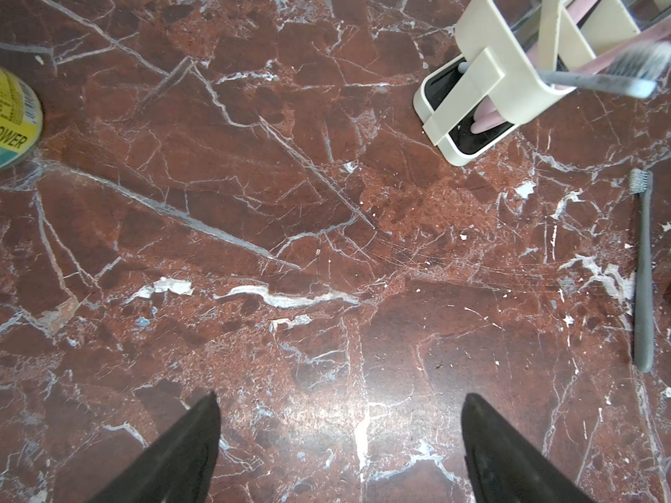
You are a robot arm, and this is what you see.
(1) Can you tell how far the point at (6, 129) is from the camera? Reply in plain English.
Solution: That's 21.8 centimetres.
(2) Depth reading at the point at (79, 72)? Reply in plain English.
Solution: About 24.7 centimetres.
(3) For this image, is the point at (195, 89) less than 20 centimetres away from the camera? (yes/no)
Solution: No.
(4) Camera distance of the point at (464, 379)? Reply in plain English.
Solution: 25.9 centimetres from the camera.
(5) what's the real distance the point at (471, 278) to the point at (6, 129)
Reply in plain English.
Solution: ~39.8 centimetres
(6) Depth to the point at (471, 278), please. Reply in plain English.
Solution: The depth is 26.4 centimetres.
